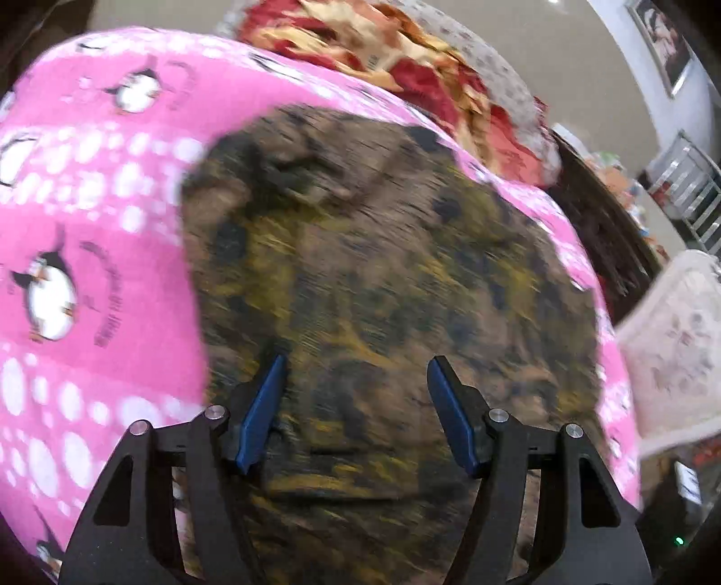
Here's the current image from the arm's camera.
Is the spot at pixel (185,340) more distant from the camera than 20 cm?
Answer:
No.
In terms of distance from the camera, by what margin does the spot at pixel (384,515) exceed the spot at pixel (549,433), in centimetres?
Answer:
2.4
i need the depth for the garment at (383,279)
Measure in centimetres.
Answer:
15.7
Where along the depth axis is the spot at pixel (221,191), counting from the camera, in centimetres?
Answer:
10.6
How far are the garment at (383,279) and the spot at pixel (401,455) from each other, in centimetres?
Answer:
9.5
